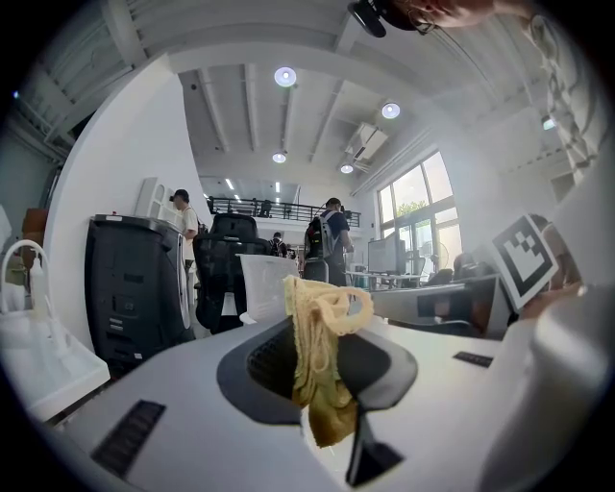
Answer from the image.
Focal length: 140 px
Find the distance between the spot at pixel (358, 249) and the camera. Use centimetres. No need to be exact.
631 cm
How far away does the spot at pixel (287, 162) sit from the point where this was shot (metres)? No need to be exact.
5.95 m
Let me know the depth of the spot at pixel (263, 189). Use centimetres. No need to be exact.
657 cm
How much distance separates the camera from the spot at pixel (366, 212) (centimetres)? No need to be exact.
640 cm
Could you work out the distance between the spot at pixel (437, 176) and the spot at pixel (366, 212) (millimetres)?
3397 mm
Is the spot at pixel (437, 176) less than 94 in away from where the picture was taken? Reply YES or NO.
NO
